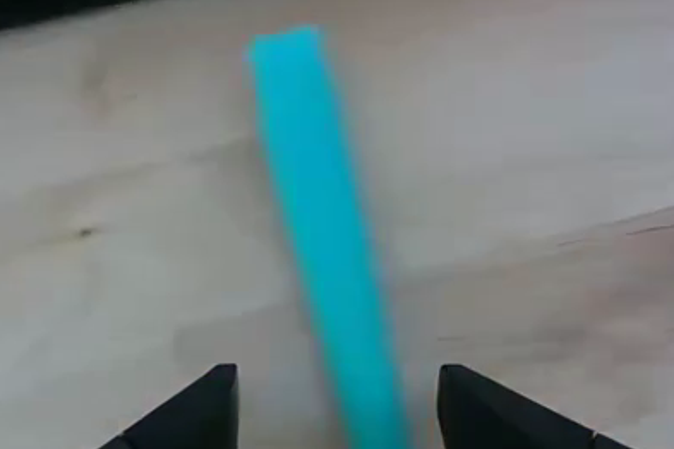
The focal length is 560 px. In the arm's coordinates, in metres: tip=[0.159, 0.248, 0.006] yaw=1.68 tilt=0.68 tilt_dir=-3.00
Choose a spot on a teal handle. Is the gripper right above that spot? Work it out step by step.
Teal handle: at (324, 252)
Where the gripper would land: (339, 392)
Gap right in the image: about -0.003 m
Gap up in the image: about 0.029 m
Image right, in the arm's axes = (cos(yaw), sin(yaw)) = (cos(1.68), sin(1.68)) = (-0.109, 0.994)
Image up, in the arm's axes = (-sin(yaw), cos(yaw)) = (-0.994, -0.109)
Move = gap right * image right + gap up * image up = -0.003 * (-0.109, 0.994) + 0.029 * (-0.994, -0.109) = (-0.028, -0.006) m
Goal = tip + move = (0.159, 0.248) + (-0.028, -0.006) = (0.131, 0.242) m
Distance to move = sqrt((-0.028)^2 + (-0.006)^2) = 0.029 m
Lined up (within 0.02 m)? 0.029 >= 0.02, so no
